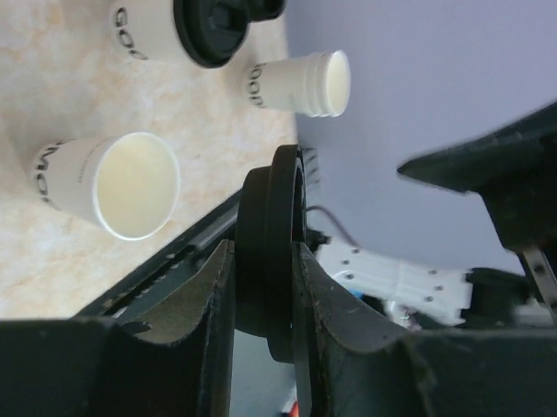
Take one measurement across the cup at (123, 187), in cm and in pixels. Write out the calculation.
Real size ~ 11.7 cm
Edge pixels: (42, 197), (180, 181)
Size in pixels = sqrt((180 - 42)**2 + (197 - 181)**2) = 139 px
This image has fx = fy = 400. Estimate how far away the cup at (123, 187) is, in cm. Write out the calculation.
Depth = focal length * real size / size in pixels = 400 * 11.7 / 139 = 33.7 cm
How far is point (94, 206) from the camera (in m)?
0.288
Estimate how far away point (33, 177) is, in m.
0.347
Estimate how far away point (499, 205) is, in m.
0.231
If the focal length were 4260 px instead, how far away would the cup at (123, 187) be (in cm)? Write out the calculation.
Depth = focal length * real size / size in pixels = 4260 * 11.7 / 139 = 358.6 cm
